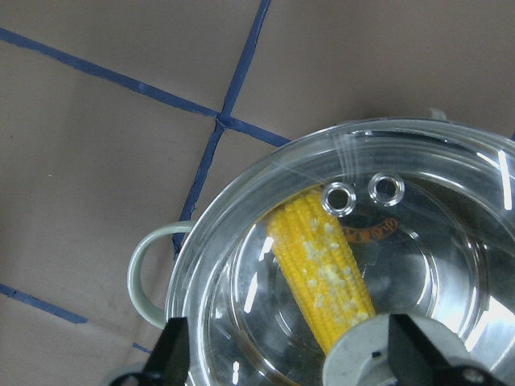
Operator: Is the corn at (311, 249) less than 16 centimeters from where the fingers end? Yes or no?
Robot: yes
